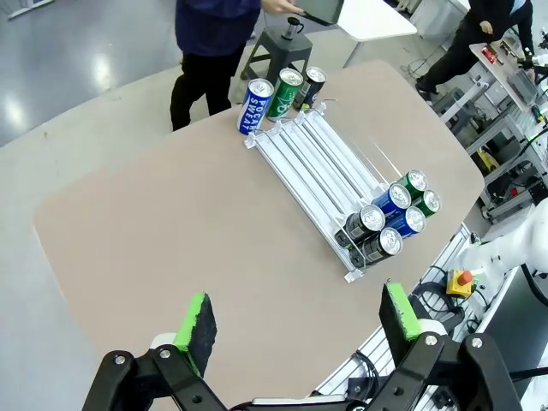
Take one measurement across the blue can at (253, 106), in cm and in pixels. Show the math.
True span ~ 4.8 cm
Opposite edges: (243, 103), (265, 110)
Span in the image = sqrt((265 - 243)**2 + (110 - 103)**2) = 23 px
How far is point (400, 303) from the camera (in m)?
0.12
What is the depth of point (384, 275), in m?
0.65
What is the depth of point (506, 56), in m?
1.67
